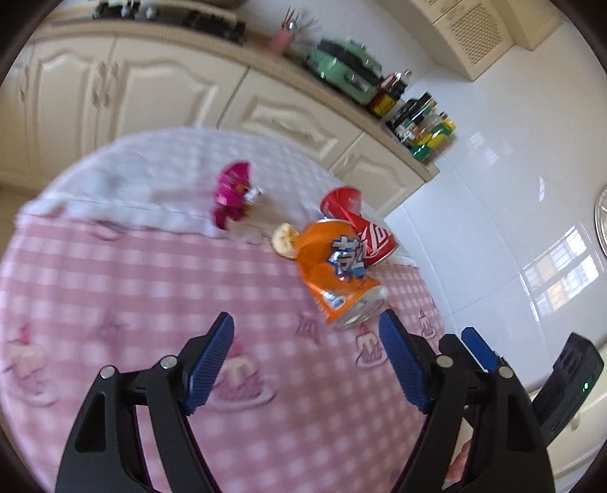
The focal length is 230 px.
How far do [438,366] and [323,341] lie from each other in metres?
0.139

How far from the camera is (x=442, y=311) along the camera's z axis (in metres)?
0.745

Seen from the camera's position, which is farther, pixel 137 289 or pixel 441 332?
pixel 441 332

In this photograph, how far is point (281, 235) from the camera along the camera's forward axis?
22.6 centimetres

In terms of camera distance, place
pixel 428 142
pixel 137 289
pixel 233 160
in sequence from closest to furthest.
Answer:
pixel 137 289, pixel 233 160, pixel 428 142

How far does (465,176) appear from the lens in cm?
73.3

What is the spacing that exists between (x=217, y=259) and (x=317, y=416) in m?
0.150

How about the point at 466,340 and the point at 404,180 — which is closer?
the point at 466,340

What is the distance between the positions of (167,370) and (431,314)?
0.387 m

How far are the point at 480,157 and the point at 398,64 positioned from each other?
687mm

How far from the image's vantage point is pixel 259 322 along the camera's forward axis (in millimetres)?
172

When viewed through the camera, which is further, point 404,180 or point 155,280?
point 404,180

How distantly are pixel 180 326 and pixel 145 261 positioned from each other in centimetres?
5.4

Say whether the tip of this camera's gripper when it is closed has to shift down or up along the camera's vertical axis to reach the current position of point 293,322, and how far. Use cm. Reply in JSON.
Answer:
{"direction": "down", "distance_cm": 2.3}

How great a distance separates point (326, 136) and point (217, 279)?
639 millimetres

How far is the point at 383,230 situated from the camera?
0.828ft

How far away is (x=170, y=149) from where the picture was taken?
21.0cm

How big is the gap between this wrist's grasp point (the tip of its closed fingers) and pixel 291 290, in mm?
80

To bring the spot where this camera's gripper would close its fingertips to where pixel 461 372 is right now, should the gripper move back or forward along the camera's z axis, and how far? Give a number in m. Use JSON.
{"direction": "back", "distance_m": 0.069}

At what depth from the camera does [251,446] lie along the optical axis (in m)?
0.111

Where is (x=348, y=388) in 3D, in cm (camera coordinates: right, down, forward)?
(3.8, 12.0, 18.1)

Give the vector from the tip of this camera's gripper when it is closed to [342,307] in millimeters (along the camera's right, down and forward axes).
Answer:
(29, 8, 49)

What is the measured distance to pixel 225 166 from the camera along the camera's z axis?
24.6 centimetres

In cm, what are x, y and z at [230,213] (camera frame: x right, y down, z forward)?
(-6.4, -3.4, 18.9)

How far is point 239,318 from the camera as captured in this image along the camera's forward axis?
6.48 inches

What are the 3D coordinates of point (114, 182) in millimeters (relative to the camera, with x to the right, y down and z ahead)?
(-169, -63, 147)

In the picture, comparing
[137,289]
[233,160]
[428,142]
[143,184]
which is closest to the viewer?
[137,289]
